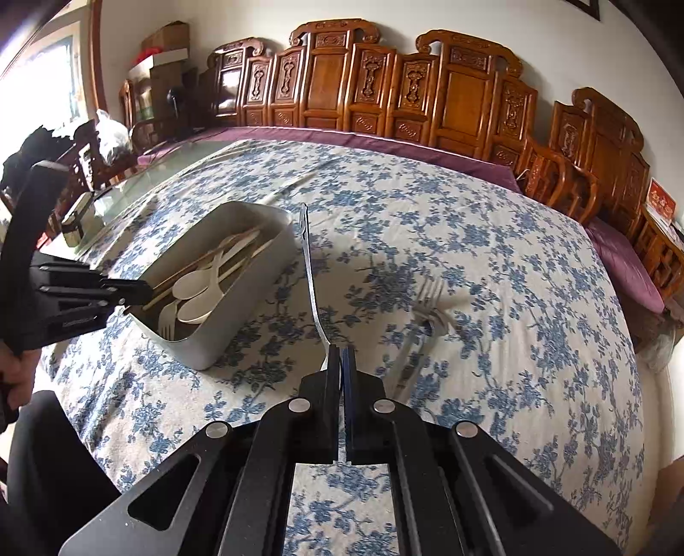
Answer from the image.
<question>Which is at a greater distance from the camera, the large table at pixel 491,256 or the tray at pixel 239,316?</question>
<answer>The large table.</answer>
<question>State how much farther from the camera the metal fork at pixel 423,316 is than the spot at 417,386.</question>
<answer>5.4 centimeters.</answer>
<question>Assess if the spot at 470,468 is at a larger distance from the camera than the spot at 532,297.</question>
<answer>Nope.</answer>
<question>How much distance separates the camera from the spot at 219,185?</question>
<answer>49.1 centimeters.</answer>
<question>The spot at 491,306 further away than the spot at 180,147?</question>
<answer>Nope.</answer>
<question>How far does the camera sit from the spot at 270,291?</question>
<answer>29.5 centimeters.</answer>
